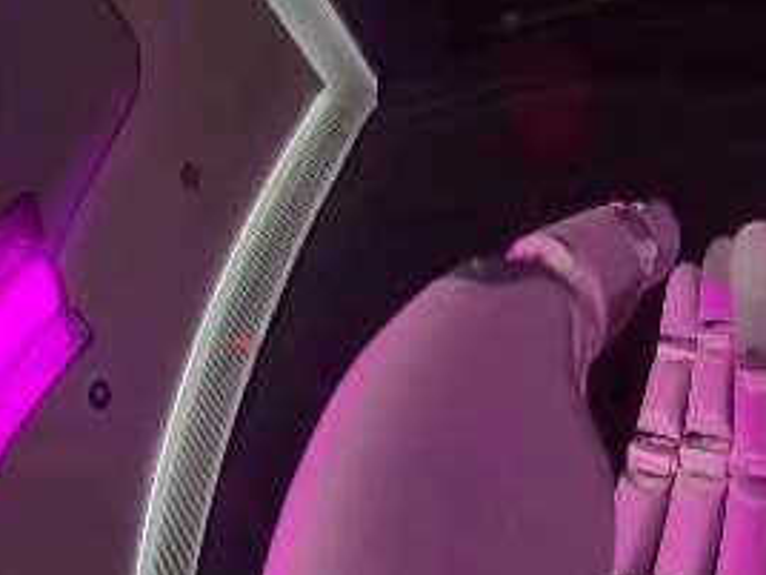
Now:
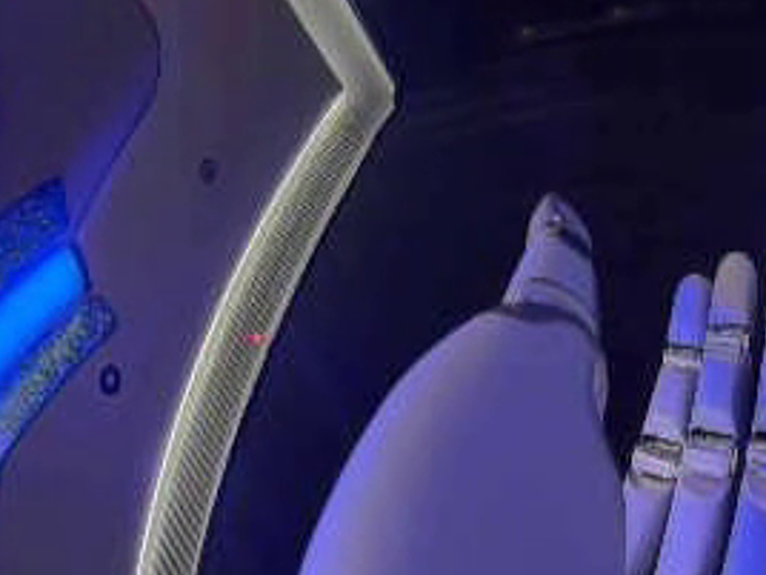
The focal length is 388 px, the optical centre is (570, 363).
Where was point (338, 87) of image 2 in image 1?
[320, 84]
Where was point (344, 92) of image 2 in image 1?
[326, 89]
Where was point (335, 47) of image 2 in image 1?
[316, 44]
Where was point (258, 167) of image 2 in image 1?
[241, 170]
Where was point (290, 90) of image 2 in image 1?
[270, 90]
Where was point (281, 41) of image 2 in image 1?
[261, 41]
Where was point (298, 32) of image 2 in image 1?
[278, 32]
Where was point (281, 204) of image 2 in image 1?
[266, 206]
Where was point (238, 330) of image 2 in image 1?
[226, 336]
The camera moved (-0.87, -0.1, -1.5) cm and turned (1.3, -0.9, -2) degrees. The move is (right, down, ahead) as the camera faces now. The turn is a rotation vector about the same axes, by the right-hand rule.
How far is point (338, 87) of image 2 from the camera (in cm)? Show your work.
Match in image 1: (320, 84)
Lens distortion: too large to triangulate
Depth ≈ 131.7 cm
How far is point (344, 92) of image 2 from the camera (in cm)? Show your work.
Match in image 1: (326, 89)
Lens distortion: too large to triangulate
Depth ≈ 133.3 cm
